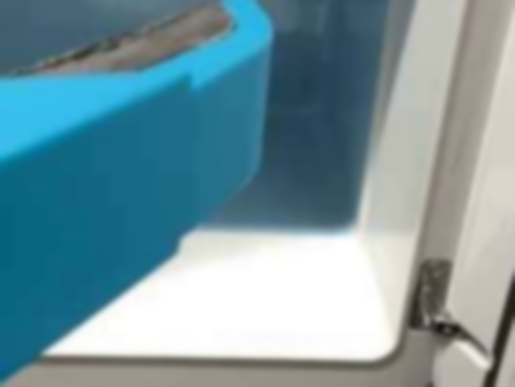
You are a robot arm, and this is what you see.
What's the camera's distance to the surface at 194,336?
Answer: 35.9 cm
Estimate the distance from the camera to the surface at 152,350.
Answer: 35.1 cm
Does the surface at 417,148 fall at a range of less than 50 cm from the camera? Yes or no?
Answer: yes
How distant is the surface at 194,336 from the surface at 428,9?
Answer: 15.9 cm
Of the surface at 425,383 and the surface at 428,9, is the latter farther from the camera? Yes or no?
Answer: no
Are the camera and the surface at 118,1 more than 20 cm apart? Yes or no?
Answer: yes
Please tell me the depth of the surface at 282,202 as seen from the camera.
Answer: 43.7 cm
